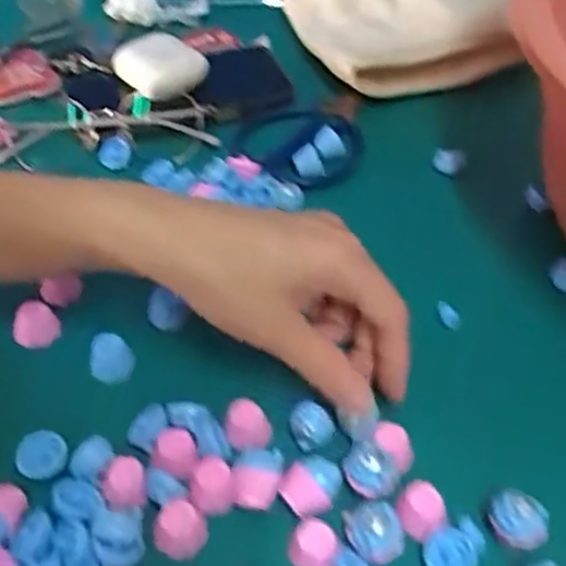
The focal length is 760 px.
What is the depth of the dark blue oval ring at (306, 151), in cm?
48.8
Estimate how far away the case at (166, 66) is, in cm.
50.8
